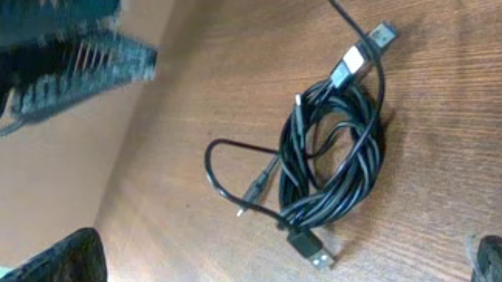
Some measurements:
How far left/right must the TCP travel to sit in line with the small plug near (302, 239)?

right by 0.2 inches

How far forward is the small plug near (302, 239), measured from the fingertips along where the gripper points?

about 6.4 inches

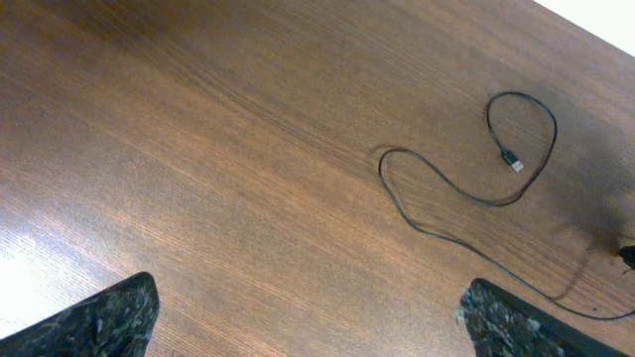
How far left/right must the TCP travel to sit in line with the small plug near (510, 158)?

right by 10.6 inches

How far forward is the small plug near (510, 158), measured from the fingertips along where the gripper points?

about 13.6 inches

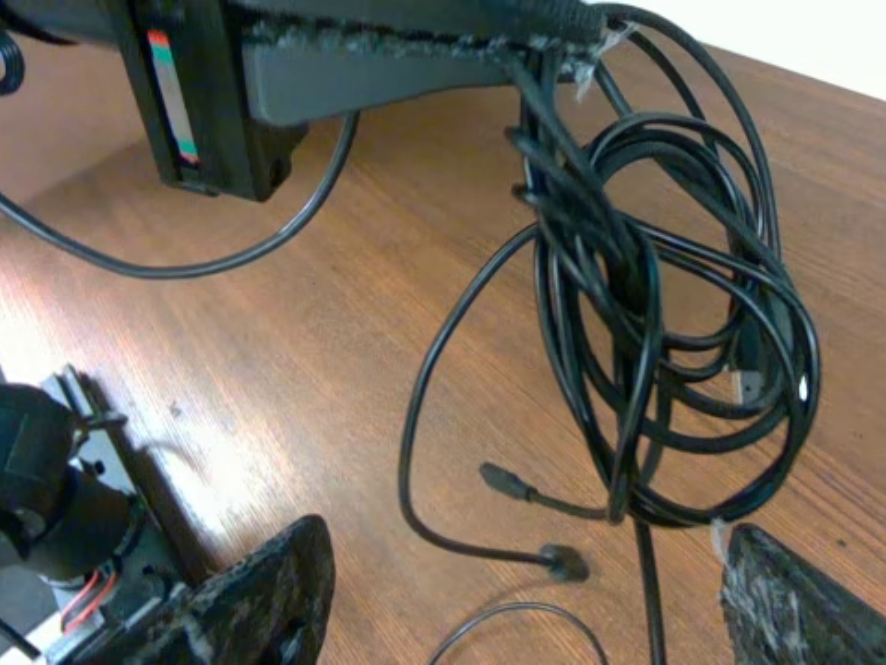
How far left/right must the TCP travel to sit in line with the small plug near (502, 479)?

left by 0.9 inches

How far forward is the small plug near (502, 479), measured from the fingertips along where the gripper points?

about 10.6 inches

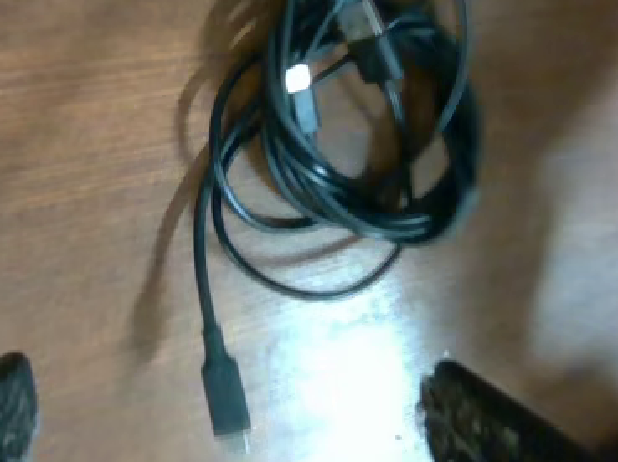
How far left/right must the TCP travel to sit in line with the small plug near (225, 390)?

left by 0.2 inches

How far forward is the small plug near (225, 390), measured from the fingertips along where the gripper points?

about 3.1 inches

